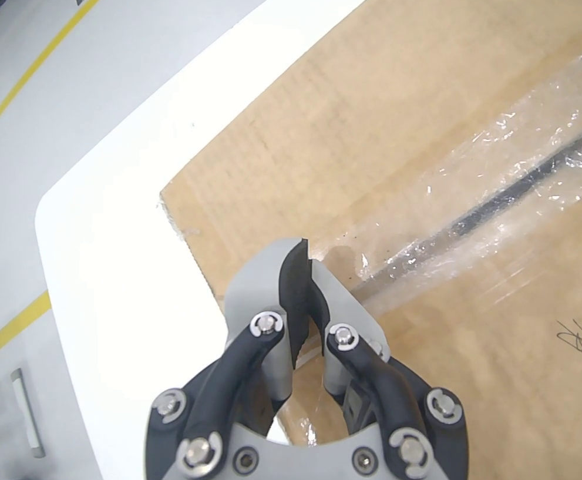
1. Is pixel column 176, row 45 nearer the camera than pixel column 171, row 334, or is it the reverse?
Pixel column 171, row 334.
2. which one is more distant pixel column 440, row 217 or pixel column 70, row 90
Pixel column 70, row 90.
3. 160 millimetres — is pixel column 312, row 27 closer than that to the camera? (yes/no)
No.
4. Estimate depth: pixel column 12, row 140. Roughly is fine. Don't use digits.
One thousand seven hundred forty-one millimetres.
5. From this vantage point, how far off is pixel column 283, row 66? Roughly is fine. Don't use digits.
Three hundred fifty-one millimetres.
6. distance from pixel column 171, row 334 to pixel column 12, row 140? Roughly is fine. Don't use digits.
Two thousand two hundred millimetres.
